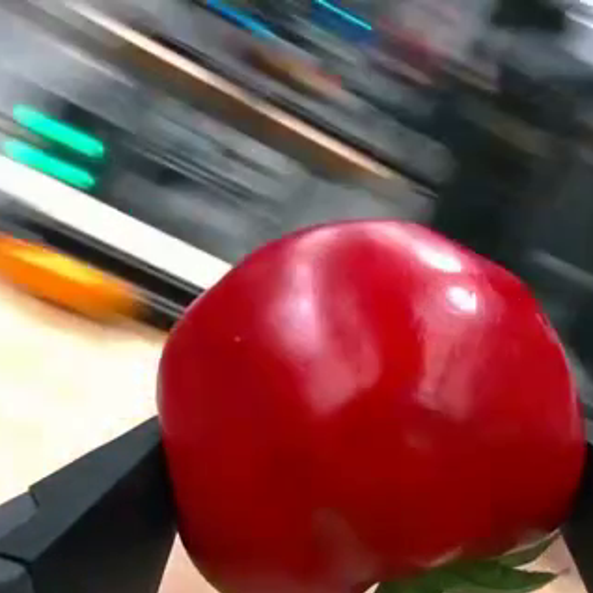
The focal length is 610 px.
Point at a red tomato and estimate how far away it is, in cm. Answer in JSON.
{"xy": [372, 414], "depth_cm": 7.6}
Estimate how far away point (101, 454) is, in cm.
8.6
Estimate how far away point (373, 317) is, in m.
0.079
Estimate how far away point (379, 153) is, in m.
1.592
